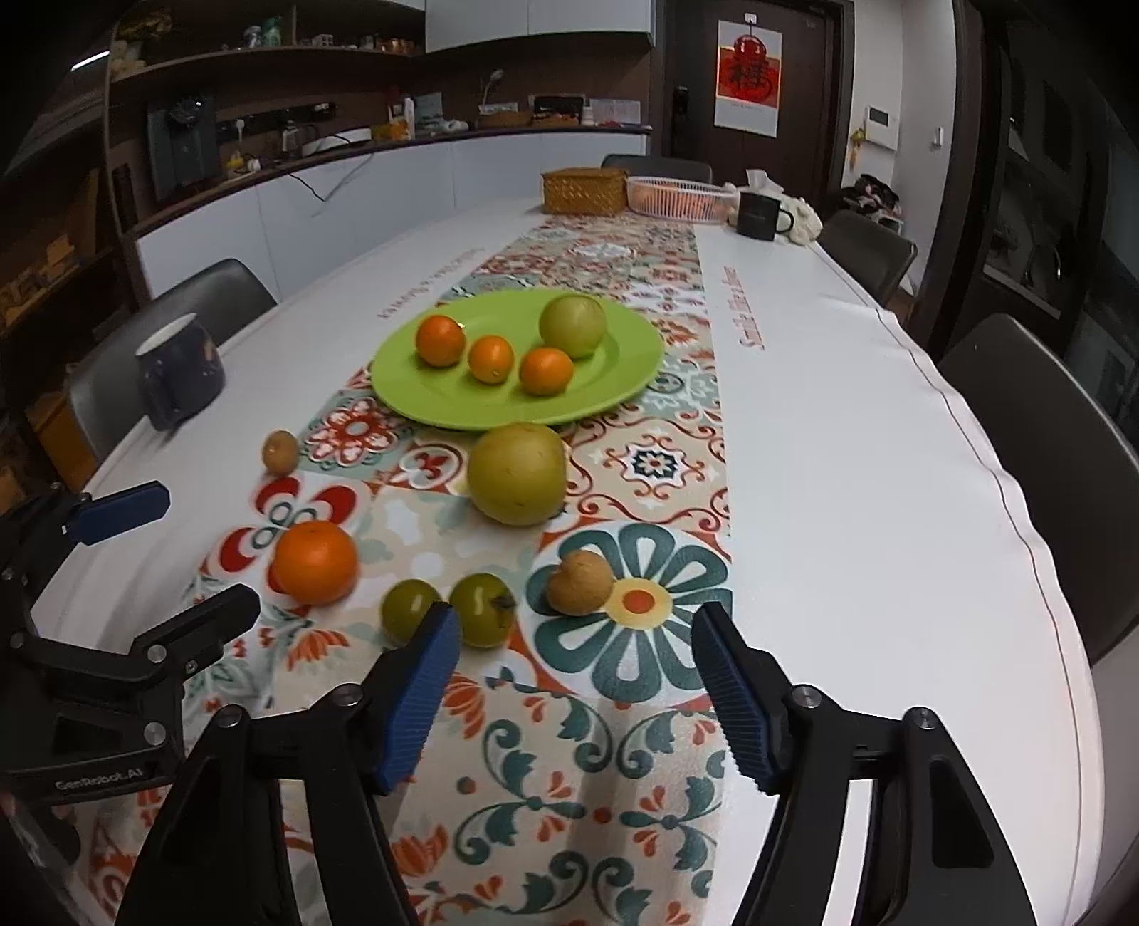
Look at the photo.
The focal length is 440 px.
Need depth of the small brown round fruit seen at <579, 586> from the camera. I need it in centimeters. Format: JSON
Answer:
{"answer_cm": 16.9}
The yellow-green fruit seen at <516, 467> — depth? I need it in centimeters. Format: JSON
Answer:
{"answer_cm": 18.7}
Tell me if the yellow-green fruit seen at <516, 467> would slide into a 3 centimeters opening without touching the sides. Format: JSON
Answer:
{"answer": false}
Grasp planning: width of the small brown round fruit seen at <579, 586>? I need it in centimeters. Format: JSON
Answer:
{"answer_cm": 2.4}
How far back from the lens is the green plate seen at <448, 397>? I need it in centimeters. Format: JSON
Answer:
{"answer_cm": 28.8}
